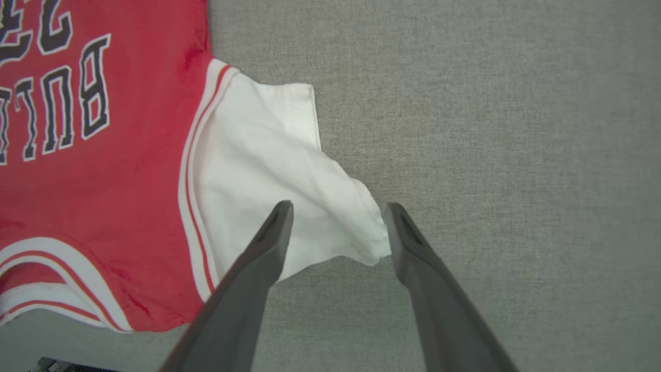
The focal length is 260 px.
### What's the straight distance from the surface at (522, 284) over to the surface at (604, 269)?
Best guess: 0.050 metres.

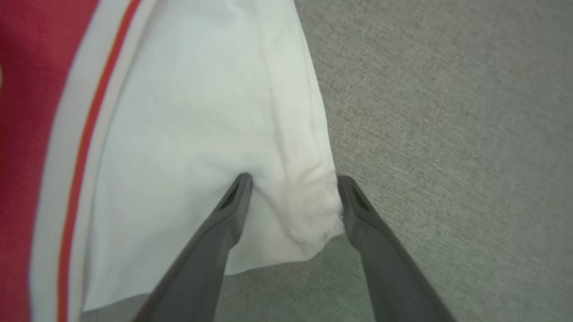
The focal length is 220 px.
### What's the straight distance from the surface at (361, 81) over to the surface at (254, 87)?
Best guess: 0.048 metres.

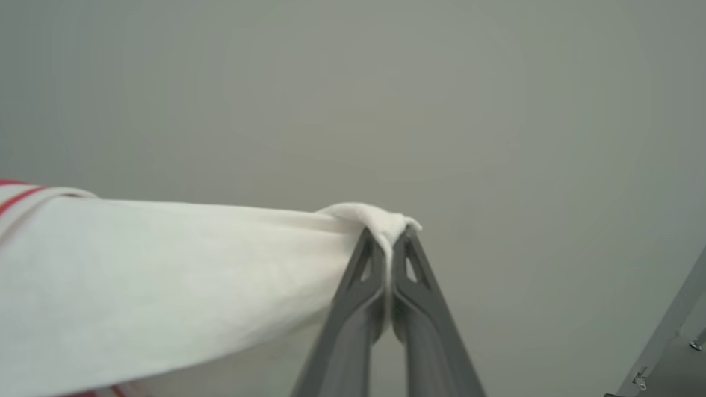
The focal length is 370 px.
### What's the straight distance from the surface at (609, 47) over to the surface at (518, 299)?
Best guess: 0.330 metres.

